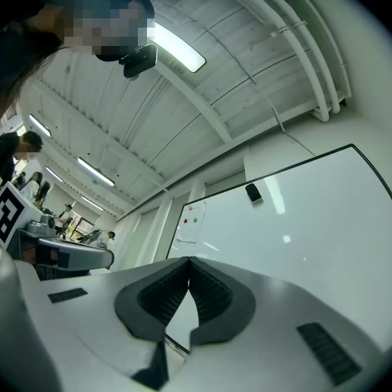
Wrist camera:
> I'd like the distance from the camera to pixel (254, 123). Use m. Answer in JSON.
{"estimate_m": 1.33}
> Tell me the distance from the viewpoint to pixel (149, 187). Use m. Answer in JSON.
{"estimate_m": 2.99}
> Need depth of the eraser near (252, 192) from the camera. Use m. Answer in JSON.
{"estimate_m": 0.55}
> Has pixel (252, 123) got more than 3 meters of space between it and the camera? Answer in JSON.
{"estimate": false}
> Find the real distance, not the image one, between the eraser near (252, 192) and pixel (252, 123). Use m. Answer in JSON.
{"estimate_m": 1.32}
> Work out which of pixel (92, 195) and pixel (147, 226) is closer to the camera. Answer in JSON.
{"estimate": "pixel (147, 226)"}
> What depth would a depth sensor at the camera report for pixel (265, 117)? Use m. Answer in JSON.
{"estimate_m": 1.22}
